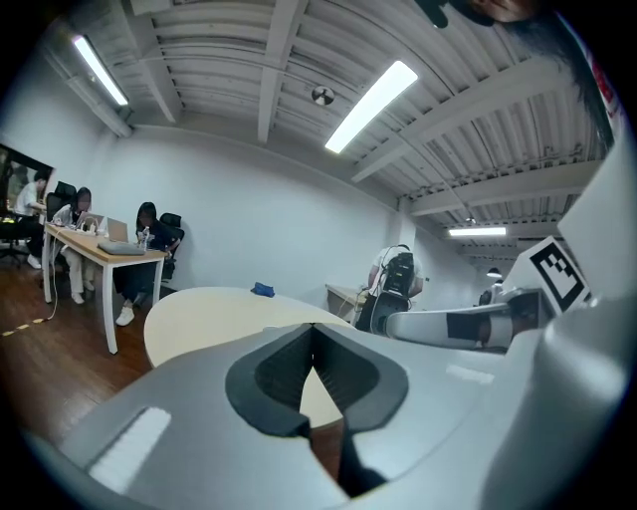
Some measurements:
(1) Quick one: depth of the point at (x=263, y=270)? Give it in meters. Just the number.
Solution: 2.036
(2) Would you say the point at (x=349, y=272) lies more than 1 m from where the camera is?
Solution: yes
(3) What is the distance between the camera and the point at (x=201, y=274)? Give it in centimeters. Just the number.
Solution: 174.3
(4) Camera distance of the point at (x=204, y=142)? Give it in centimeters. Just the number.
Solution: 161.3
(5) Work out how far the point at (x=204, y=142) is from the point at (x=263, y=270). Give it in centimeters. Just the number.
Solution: 210.4
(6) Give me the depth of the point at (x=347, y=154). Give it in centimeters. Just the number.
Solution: 215.9
